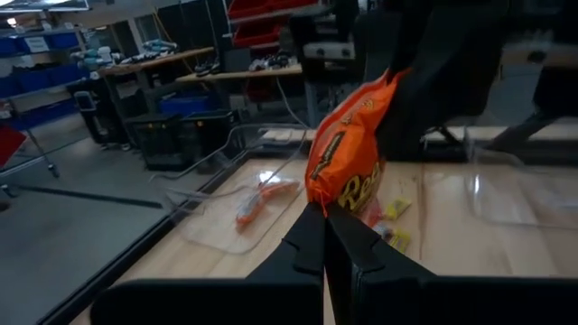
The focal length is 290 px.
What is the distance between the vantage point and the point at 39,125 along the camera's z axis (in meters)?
3.627

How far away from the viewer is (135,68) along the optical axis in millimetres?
3017

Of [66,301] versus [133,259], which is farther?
[133,259]

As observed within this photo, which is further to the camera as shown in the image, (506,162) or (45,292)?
(45,292)

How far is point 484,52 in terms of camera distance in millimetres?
131

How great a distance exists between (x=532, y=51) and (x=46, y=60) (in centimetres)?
505.9

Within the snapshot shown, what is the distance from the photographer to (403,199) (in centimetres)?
45.9

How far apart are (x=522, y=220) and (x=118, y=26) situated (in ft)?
15.083

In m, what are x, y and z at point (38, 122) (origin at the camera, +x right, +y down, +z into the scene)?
(-3.104, -0.524, 3.554)

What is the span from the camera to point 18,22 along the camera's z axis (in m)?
3.662

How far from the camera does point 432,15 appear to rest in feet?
0.437

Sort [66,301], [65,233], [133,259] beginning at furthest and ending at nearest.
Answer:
1. [65,233]
2. [133,259]
3. [66,301]

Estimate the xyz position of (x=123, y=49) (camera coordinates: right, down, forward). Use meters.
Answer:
(-2.112, -1.460, 3.651)

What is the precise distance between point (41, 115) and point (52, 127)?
250 mm

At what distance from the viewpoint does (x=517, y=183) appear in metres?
0.449

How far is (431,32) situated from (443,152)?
0.473 meters

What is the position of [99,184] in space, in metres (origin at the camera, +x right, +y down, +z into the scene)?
(-1.862, 0.192, 2.826)

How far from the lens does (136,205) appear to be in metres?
2.325

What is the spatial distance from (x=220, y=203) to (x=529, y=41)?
1.622 feet

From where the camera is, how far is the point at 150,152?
2899mm

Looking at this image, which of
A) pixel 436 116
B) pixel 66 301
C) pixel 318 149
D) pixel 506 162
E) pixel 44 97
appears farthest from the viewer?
pixel 44 97

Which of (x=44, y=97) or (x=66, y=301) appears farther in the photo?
(x=44, y=97)

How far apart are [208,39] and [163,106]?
3.668ft
